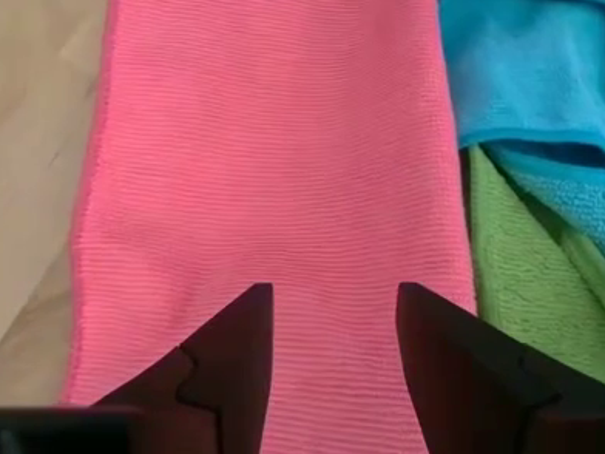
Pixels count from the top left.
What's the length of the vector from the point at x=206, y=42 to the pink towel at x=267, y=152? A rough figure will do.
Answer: 6 centimetres
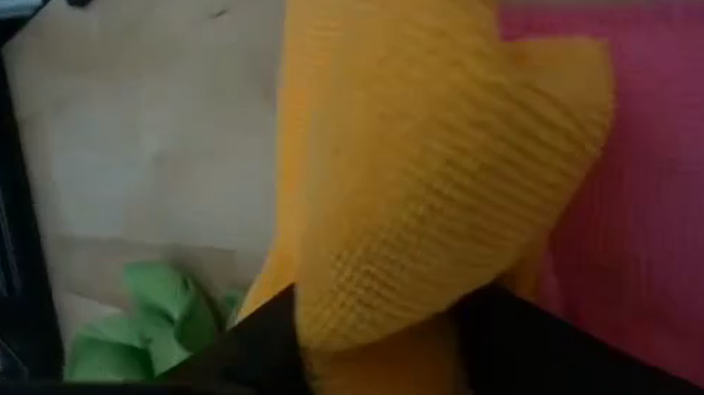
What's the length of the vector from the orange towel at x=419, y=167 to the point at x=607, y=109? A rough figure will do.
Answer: 3 centimetres
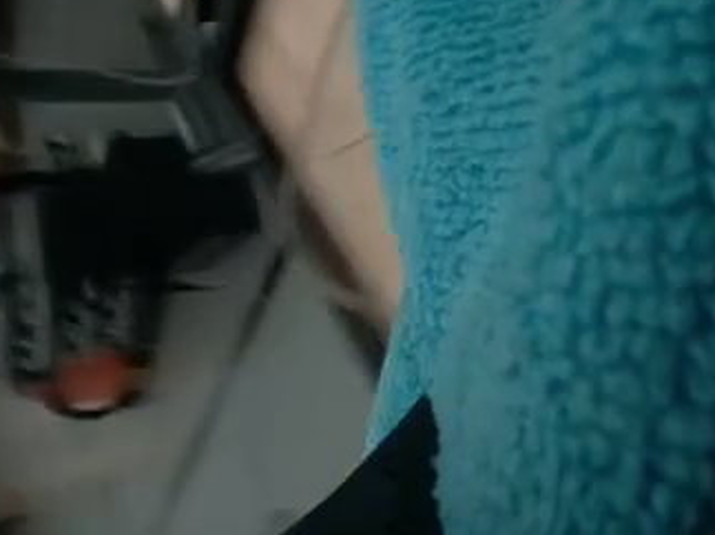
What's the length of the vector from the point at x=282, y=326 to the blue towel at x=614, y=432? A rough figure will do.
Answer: 225 centimetres
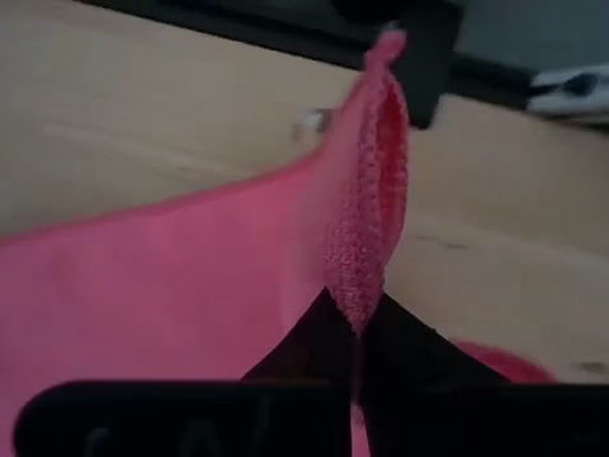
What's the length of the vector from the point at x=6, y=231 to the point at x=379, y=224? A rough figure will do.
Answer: 17 centimetres
